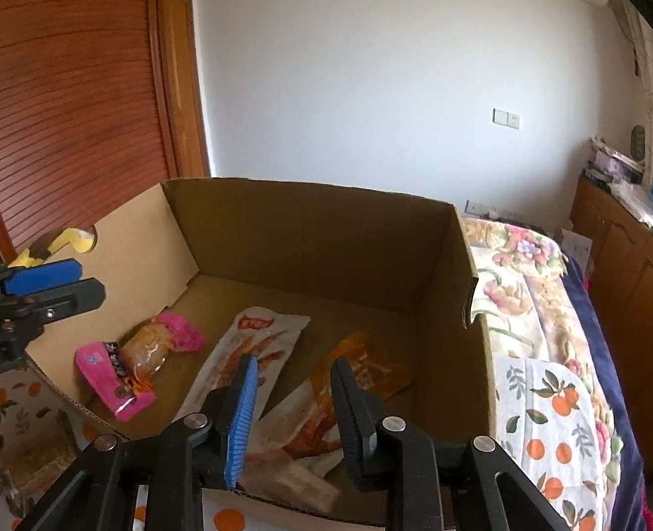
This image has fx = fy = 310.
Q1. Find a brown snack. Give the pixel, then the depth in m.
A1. (143,360), 0.212 metres

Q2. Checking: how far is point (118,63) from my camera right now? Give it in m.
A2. about 0.627 metres

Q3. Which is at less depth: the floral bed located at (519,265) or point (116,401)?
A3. point (116,401)

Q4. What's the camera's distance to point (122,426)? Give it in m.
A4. about 0.180 metres

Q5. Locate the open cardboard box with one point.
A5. (315,235)

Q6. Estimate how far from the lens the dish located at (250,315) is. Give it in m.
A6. dish not found

